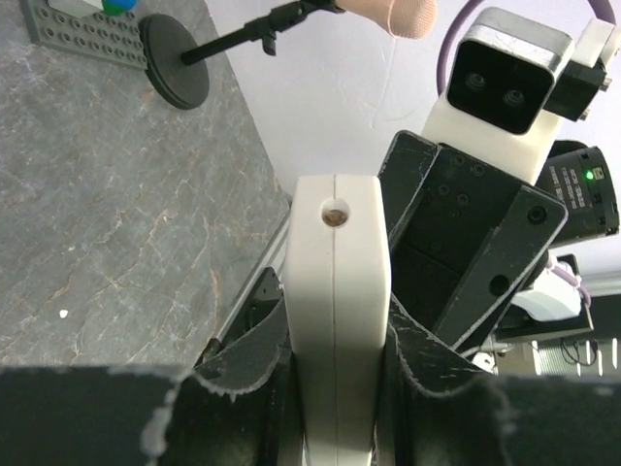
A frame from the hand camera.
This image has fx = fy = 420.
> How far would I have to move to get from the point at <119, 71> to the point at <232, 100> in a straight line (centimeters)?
23.1
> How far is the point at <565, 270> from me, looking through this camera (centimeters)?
43.9
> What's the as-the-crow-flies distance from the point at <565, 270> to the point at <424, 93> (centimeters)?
36.9
